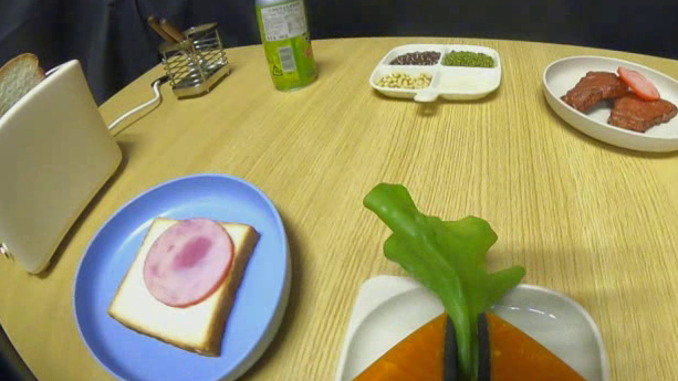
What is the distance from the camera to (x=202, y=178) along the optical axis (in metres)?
0.296

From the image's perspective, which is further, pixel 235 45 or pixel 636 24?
pixel 235 45

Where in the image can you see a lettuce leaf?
(442, 250)

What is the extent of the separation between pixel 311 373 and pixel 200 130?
35.7cm

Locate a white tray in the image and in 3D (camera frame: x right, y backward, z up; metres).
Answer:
(576,328), at (0.119, -0.151, -0.090)

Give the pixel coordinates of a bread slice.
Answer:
[177, 318]

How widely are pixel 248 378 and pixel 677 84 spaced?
53.9 centimetres

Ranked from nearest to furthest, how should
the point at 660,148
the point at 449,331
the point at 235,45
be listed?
the point at 449,331
the point at 660,148
the point at 235,45

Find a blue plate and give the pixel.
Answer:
(122,334)

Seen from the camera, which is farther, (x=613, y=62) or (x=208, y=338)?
(x=613, y=62)

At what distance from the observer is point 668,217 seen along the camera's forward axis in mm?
189

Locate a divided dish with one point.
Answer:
[437,72]

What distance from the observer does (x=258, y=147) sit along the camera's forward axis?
1.239 ft

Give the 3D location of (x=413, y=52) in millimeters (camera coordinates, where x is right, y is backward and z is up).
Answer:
(99, -496, 235)

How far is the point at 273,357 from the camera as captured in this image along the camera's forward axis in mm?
198

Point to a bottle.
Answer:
(284, 27)

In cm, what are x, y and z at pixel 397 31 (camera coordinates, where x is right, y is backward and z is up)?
(9.6, -65.1, 36.0)

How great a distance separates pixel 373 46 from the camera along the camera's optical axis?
568 mm

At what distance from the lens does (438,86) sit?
389 millimetres

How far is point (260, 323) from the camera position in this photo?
0.208 meters

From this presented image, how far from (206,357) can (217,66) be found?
19.90 inches

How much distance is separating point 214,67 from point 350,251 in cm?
45.3

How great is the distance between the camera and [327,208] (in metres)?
0.288
